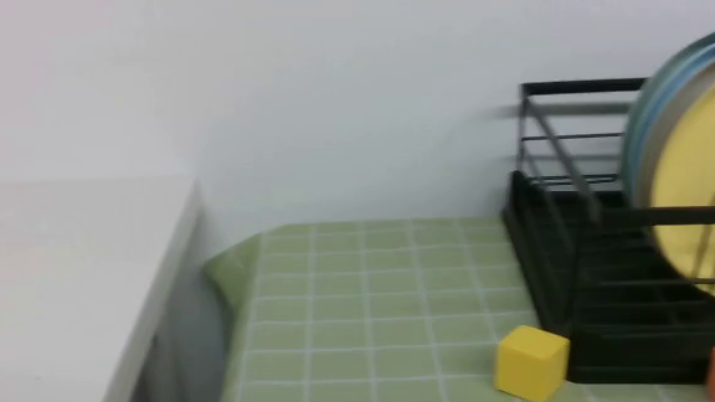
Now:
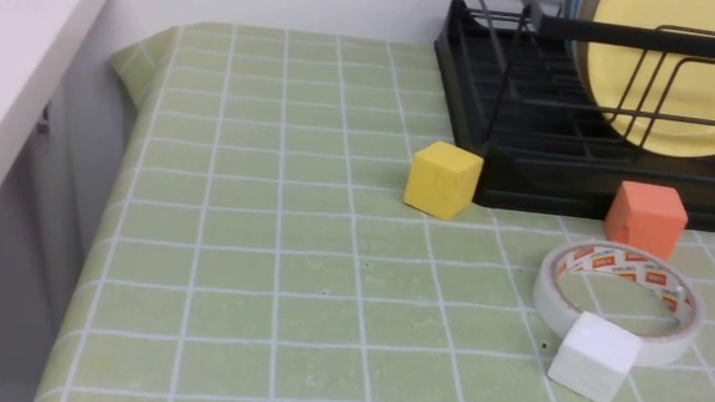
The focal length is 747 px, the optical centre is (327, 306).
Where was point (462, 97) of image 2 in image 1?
[537, 272]
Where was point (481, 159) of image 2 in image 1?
[566, 340]
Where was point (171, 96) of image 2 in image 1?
[263, 304]
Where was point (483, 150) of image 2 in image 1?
[567, 330]
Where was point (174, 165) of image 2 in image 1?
[272, 377]
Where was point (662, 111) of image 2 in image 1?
out of view
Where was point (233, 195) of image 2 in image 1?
[330, 401]
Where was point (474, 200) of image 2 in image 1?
[567, 378]
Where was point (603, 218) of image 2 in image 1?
[703, 383]
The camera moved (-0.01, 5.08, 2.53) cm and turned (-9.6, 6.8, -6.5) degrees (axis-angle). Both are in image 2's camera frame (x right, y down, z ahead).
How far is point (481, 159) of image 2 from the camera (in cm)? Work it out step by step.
Same point in image 1: (566, 340)
Lens distortion: small
With the camera's turn undone = (566, 340) rotated by (9.6, -6.8, 6.5) degrees = (474, 237)
Disparity in y = 237 − 159 = 78 px
Pixels from centre = 237 − 306 = -69 px
Depth = (focal length × move down − pixels from centre × move ahead) / disparity = (747 × 5.08 − (-69) × 2.53) / 78 = (3794.76 − (-174.57)) / 78 = 3969.33 / 78 = 50.9 cm
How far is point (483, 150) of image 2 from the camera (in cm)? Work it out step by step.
Same point in image 1: (567, 330)
Lens distortion: small
With the camera's turn undone = (567, 330) rotated by (9.6, -6.8, 6.5) degrees = (476, 227)
Disparity in y = 227 − 150 = 77 px
Pixels from centre = 227 − 306 = -79 px
Depth = (focal length × move down − pixels from centre × move ahead) / disparity = (747 × 5.08 − (-79) × 2.53) / 77 = (3794.76 − (-199.87)) / 77 = 3994.63 / 77 = 51.9 cm
